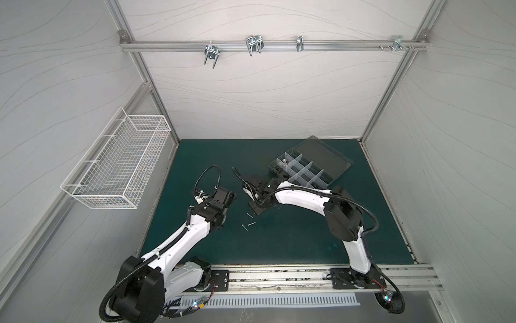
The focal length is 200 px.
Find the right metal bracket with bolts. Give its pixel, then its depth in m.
(398, 43), 0.786 m
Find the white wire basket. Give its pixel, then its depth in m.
(117, 172), 0.697 m
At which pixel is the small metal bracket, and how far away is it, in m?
(300, 46), 0.803 m
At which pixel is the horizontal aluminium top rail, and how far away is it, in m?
(246, 45), 0.691 m
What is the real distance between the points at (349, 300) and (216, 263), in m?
0.516
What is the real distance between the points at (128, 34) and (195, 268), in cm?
92.1
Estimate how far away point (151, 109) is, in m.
1.014
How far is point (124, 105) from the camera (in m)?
0.812
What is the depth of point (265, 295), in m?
0.723
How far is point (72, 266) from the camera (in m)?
0.580
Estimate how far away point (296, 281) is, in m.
0.763
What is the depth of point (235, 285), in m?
0.744
